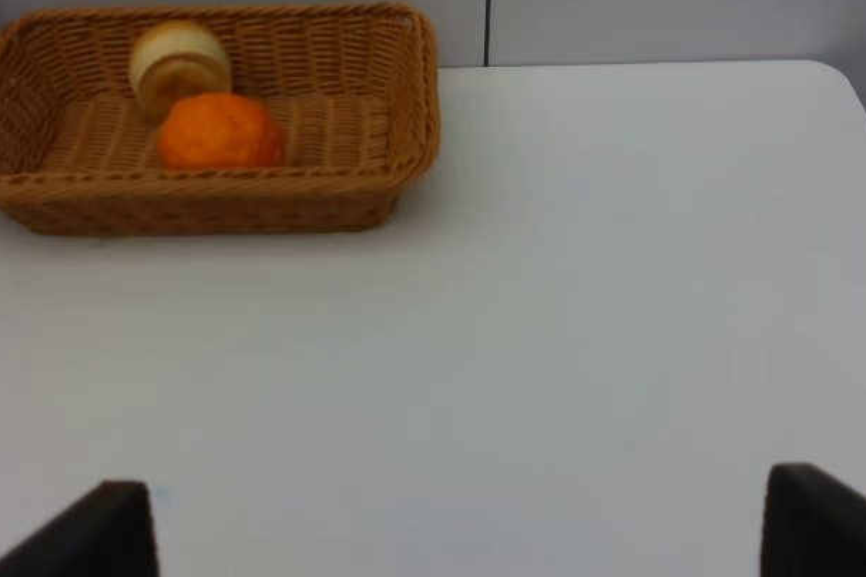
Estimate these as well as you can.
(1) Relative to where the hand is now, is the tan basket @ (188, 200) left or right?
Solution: left
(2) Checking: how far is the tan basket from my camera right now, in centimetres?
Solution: 50
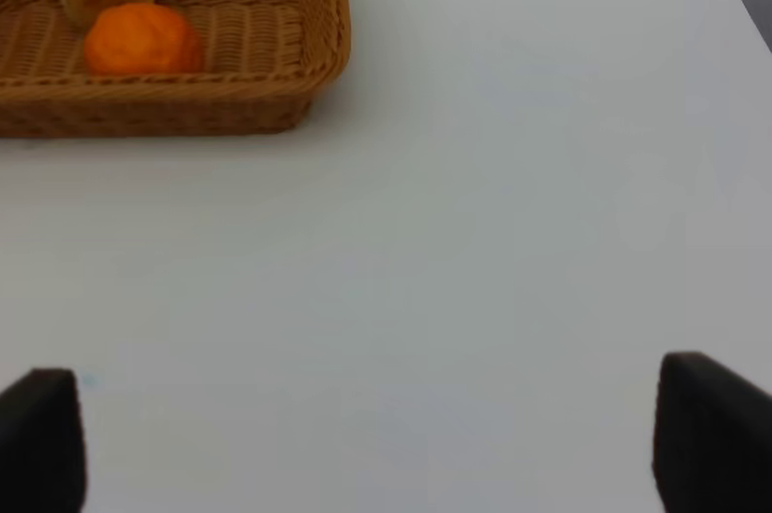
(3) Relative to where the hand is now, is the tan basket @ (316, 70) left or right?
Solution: left
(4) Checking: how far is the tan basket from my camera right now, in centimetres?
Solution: 49
